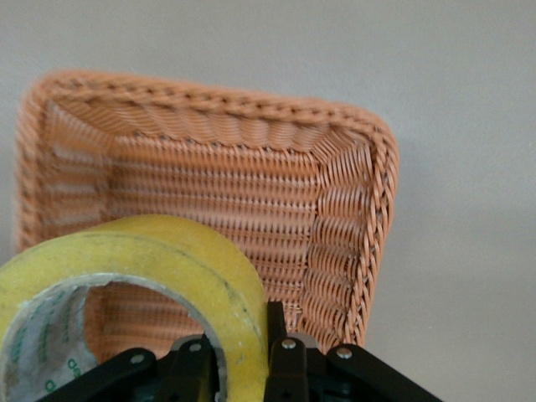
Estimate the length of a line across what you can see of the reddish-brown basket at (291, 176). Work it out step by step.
Actual size ≈ 24.2 cm
Edges: (18, 153), (384, 238)
Apparent size = √((384 − 18)² + (238 − 153)²) = 376 px
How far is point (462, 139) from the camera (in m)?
0.27
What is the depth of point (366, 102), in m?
0.27
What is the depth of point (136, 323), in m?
0.28
